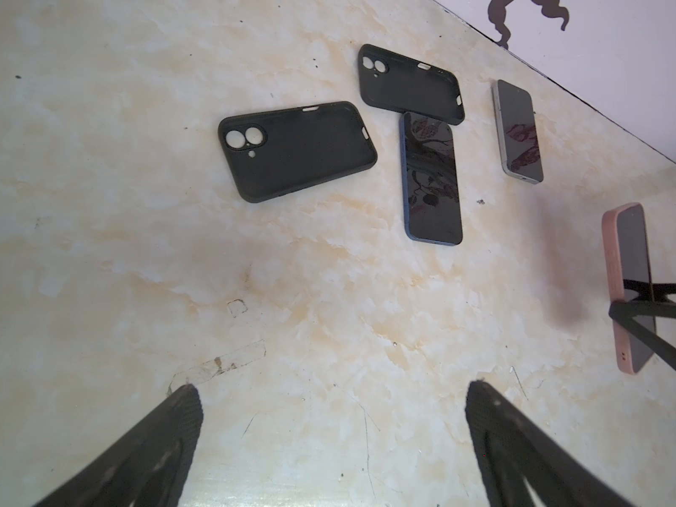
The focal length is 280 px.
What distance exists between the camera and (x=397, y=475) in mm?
238

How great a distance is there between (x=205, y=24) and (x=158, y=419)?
325mm

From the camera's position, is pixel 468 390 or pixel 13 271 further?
pixel 468 390

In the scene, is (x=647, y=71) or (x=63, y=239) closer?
(x=63, y=239)

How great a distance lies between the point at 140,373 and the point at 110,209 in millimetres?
112

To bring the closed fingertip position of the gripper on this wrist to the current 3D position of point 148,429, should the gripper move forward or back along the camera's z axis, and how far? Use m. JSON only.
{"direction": "back", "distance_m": 0.023}

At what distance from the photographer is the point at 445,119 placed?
0.357m

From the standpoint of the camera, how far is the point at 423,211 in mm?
305

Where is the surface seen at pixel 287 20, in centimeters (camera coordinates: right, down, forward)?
(-5.7, -24.3, 30.5)

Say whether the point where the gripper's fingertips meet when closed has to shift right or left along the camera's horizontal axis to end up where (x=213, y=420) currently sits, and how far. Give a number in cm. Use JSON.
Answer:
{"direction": "left", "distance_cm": 8.3}

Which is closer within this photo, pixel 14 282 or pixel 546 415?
pixel 14 282

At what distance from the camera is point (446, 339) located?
0.286 m

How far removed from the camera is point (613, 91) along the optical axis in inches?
21.15

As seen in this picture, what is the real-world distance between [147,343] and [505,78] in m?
0.563

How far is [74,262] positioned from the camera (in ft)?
0.617

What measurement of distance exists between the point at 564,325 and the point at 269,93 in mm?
422

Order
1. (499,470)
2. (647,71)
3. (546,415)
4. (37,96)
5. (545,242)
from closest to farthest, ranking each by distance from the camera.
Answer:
(499,470) → (37,96) → (546,415) → (545,242) → (647,71)

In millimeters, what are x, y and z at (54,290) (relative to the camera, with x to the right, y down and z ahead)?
(-185, 22, 181)

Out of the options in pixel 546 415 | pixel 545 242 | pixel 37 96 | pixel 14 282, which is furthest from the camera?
pixel 545 242

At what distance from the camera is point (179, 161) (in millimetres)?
228

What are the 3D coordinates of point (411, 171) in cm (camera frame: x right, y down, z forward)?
(8.1, -8.5, 31.1)

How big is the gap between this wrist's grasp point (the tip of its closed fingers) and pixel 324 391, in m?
0.146

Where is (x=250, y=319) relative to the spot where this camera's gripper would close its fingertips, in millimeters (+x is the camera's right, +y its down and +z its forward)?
(-65, 1, 126)

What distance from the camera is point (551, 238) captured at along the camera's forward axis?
0.386 meters

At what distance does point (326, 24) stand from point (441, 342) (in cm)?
35.7

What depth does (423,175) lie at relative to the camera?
1.038 ft

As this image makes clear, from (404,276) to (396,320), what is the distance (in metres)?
0.041
